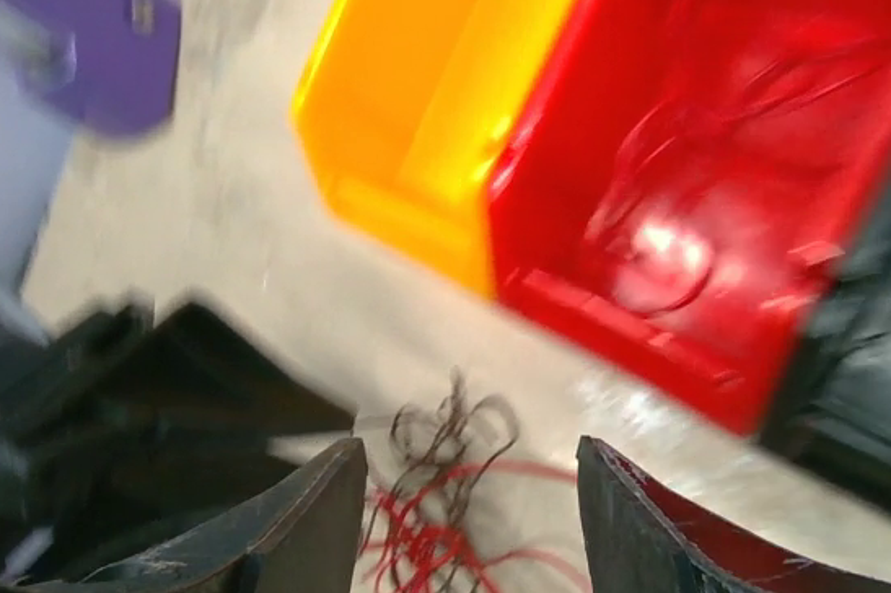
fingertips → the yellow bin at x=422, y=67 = 10 in.
